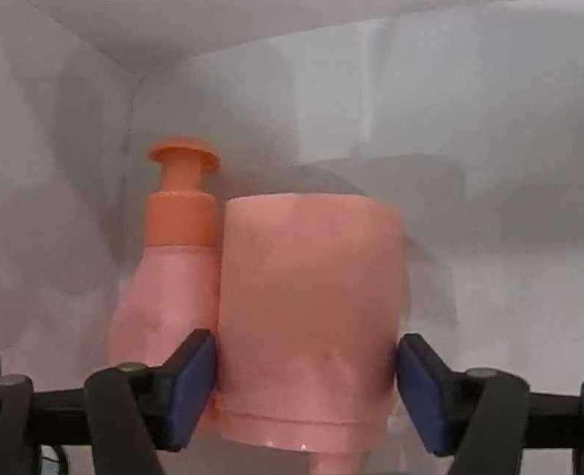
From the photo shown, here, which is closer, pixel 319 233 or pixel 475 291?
pixel 319 233

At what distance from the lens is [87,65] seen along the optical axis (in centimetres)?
21.8

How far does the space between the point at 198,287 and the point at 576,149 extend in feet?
0.46

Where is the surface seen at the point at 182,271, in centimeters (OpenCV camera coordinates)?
(-3.6, 1.1, 18.3)

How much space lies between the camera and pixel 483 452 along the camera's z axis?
70mm

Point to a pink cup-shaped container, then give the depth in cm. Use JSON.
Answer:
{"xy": [310, 309], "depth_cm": 13.2}

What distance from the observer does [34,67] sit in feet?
0.62

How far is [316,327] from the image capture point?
13.1 cm

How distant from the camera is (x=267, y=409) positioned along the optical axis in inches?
5.10

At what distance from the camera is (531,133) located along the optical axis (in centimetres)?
18.3

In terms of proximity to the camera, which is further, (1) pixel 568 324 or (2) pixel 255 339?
(1) pixel 568 324

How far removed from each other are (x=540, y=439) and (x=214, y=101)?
19.2 centimetres

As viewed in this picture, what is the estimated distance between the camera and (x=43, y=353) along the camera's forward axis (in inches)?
7.27

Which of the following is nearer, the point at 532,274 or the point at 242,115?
the point at 532,274

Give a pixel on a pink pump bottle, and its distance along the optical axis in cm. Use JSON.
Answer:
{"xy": [170, 272], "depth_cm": 18.3}

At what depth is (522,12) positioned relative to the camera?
190mm

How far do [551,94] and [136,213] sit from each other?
0.584 feet

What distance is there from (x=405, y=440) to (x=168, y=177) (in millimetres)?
126

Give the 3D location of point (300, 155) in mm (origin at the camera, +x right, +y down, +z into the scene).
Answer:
(3, -32, 215)
